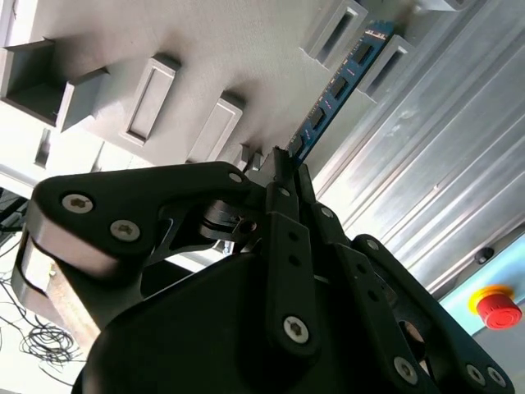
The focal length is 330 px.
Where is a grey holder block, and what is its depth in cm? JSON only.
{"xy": [161, 69], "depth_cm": 19.7}
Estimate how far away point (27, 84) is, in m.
0.195
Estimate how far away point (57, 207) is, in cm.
7.3
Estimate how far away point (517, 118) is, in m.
0.229
